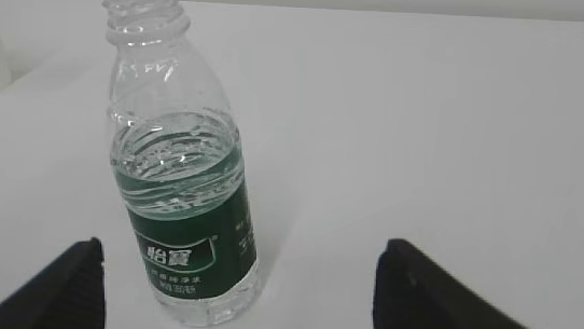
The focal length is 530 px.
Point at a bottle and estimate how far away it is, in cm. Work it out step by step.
Pixel: (176, 151)
Edges: (113, 170), (237, 129)
Apparent size = sqrt((237 - 113)^2 + (170 - 129)^2) = 131 px
Actual size ≈ 5.6 cm
Depth = focal length * actual size / apparent size = 530 * 5.6 / 131 = 22.7 cm
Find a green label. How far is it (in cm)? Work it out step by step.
Pixel: (197, 256)
Edges: (145, 261), (252, 233)
Apparent size = sqrt((252 - 145)^2 + (261 - 233)^2) = 111 px
Actual size ≈ 5.4 cm
Depth = focal length * actual size / apparent size = 530 * 5.4 / 111 = 25.8 cm
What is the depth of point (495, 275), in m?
0.278
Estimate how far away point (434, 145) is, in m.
0.372
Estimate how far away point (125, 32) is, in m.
0.200
